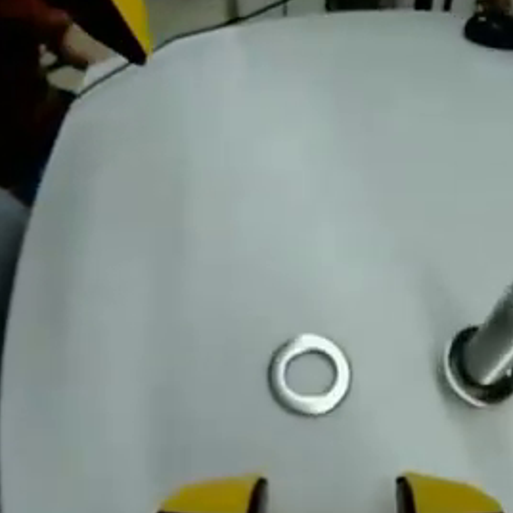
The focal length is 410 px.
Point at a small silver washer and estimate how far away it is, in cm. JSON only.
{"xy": [312, 406], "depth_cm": 16.6}
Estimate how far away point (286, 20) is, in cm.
38.5
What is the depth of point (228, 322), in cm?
19.0
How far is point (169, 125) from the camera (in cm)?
27.8
